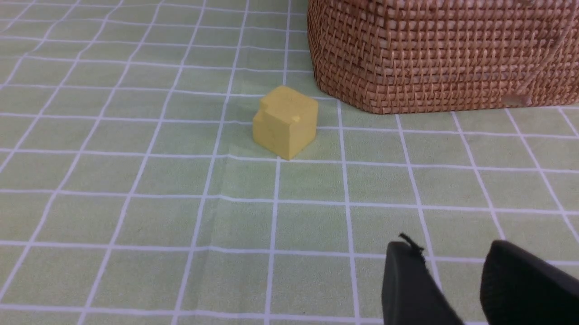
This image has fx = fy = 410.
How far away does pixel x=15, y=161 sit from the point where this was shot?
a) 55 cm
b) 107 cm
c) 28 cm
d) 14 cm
c
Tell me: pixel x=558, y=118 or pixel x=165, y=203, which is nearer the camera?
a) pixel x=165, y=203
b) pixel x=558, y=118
a
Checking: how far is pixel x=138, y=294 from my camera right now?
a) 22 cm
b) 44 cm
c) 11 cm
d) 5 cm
a
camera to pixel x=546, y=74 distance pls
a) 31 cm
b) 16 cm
a
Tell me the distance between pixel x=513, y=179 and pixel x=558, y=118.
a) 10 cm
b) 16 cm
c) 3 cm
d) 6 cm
a
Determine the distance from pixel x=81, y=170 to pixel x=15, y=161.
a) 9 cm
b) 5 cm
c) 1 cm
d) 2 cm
b
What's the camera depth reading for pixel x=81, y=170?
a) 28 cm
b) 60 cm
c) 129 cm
a
